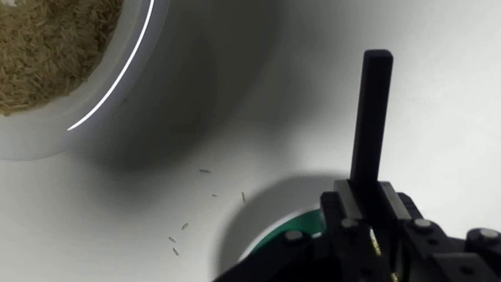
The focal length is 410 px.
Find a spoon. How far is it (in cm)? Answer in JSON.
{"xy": [372, 114], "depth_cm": 15.8}
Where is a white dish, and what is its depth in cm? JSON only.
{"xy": [18, 136], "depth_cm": 26.4}
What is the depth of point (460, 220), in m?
0.321
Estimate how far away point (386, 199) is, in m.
0.152
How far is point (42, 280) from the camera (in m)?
0.327
